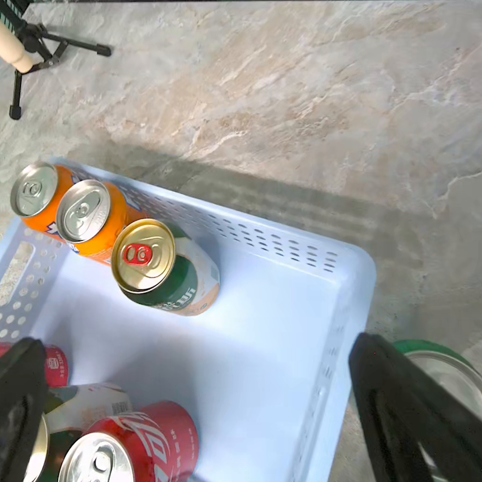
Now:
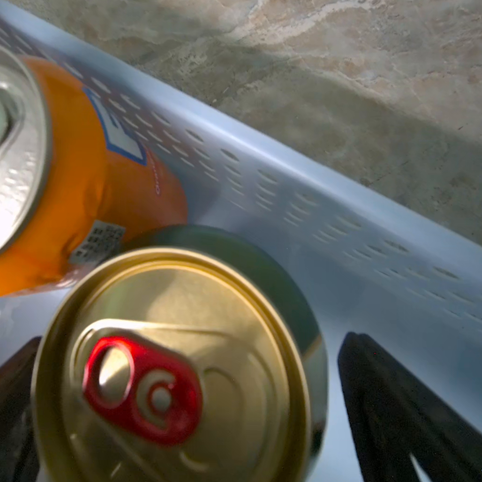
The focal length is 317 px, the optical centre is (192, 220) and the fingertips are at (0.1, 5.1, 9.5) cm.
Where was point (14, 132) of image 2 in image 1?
[100, 202]
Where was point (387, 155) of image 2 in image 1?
[256, 197]
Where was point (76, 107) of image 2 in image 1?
[117, 194]
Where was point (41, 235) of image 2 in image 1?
[108, 229]
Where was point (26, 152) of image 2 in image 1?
[103, 207]
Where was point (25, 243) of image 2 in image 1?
[103, 232]
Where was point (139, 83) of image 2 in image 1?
[137, 185]
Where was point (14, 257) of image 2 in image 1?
[99, 236]
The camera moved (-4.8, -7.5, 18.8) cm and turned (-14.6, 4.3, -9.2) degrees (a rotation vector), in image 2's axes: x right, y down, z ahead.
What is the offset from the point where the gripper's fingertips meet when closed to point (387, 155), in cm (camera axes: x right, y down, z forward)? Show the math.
Match in image 1: (256, 197)
Lens distortion: small
Corrected for the turn = (256, 197) rotated by (14.6, -4.3, 9.2) degrees = (244, 123)
Disparity in x = 244 - 387 = -143 px
Pixels from centre = 244 - 192 = 52 px
Depth = (focal length · move right - pixels from centre · move ahead) / disparity = (317 · (-4.8) - 52 · 18.8) / (-143) = (-1521.6 - 977.6) / (-143) = -2499.2 / (-143) = 17.5 cm
Right of the camera ≈ 10.8 cm
Down from the camera ≈ -3.3 cm
Offset = (right, down, depth) - fingertips = (10.8, -3.3, 17.5) - (0.1, 5.1, 9.5) = (10.7, -8.4, 8.0) cm
If I closed now, would that point be between the fingertips? no
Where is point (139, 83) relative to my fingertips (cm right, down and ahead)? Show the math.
Match in image 1: (137, 185)
Lens distortion: small
Corrected for the turn = (137, 185) rotated by (14.6, -4.3, 9.2) degrees = (121, 87)
Disparity in x = 121 - 139 = -18 px
Pixels from centre = 121 - 192 = -71 px
Depth = (focal length · move right - pixels from centre · move ahead) / disparity = (317 · (-4.8) - (-71) · 18.8) / (-18) = (-1521.6 - (-1334.8)) / (-18) = -186.8 / (-18) = 10.4 cm
Right of the camera ≈ -1.8 cm
Down from the camera ≈ -4.2 cm
Offset = (right, down, depth) - fingertips = (-1.8, -4.2, 10.4) - (0.1, 5.1, 9.5) = (-1.9, -9.3, 0.9) cm
If I closed now, would that point be between the fingertips? no
